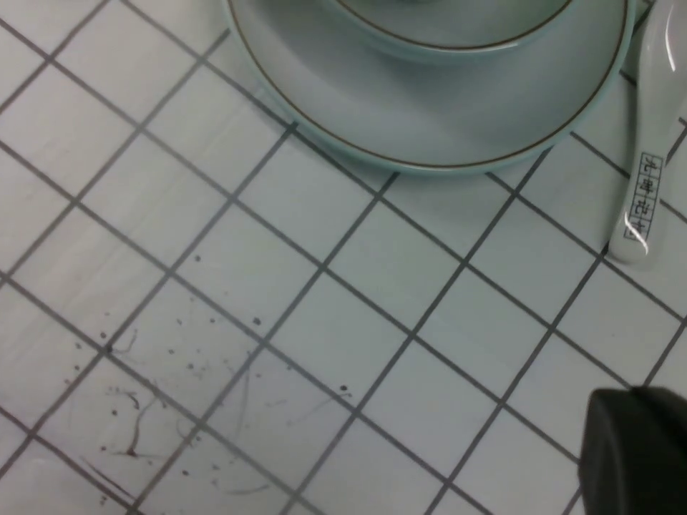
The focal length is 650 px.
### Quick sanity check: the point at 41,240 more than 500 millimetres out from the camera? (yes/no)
No

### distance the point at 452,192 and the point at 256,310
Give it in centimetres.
That's roughly 9.9 centimetres.

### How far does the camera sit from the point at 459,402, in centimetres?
Depth: 27.0 centimetres.

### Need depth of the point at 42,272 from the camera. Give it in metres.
About 0.269 metres.

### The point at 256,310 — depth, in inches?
Close to 10.7 inches.

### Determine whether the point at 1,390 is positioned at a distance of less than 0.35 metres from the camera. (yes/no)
Yes

